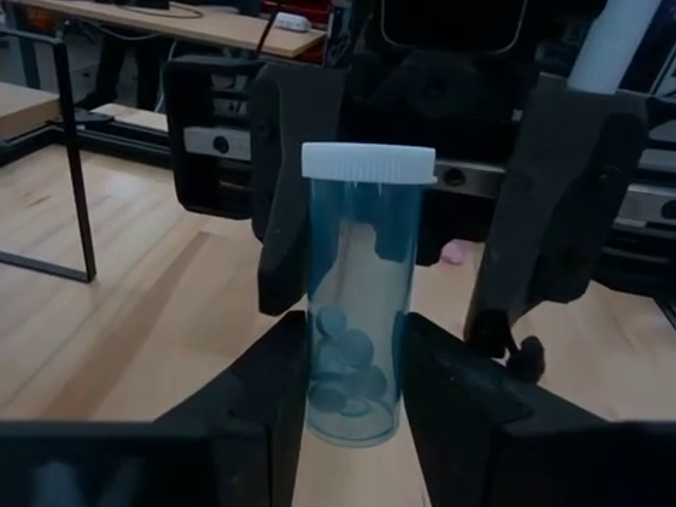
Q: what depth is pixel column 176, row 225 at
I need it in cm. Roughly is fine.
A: 47
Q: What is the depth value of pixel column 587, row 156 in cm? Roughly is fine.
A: 12
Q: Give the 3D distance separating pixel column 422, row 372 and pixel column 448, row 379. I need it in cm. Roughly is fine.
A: 1
